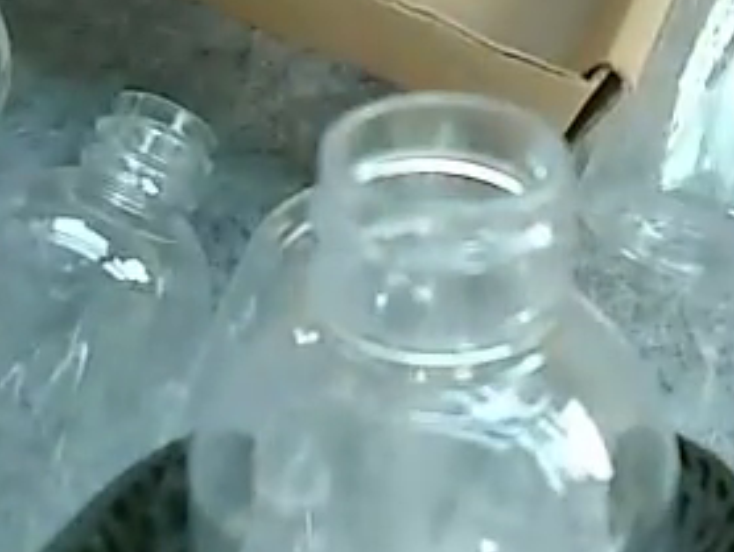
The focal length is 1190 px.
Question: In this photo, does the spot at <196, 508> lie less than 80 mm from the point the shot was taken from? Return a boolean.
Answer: False

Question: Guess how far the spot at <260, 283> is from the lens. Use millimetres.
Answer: 215 mm.

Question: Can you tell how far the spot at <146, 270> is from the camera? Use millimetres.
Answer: 215 mm.

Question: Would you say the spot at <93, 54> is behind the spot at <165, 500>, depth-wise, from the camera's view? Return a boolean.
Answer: True

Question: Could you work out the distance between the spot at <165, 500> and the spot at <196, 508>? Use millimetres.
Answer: 3 mm.

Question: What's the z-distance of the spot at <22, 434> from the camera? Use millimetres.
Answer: 207 mm.

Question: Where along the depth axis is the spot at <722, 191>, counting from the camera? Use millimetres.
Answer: 224 mm.

